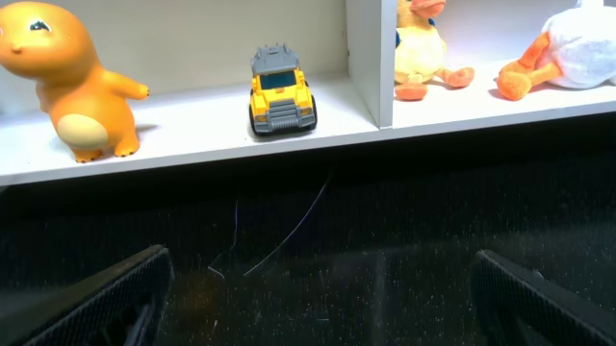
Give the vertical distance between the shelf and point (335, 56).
1.8cm

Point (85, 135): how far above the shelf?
3.2cm

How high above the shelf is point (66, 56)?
9.7cm

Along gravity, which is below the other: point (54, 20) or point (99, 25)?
Point (99, 25)

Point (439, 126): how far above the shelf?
0.0cm

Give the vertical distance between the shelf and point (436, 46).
4.3cm

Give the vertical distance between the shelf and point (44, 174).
0.0cm

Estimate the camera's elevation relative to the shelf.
13.7cm

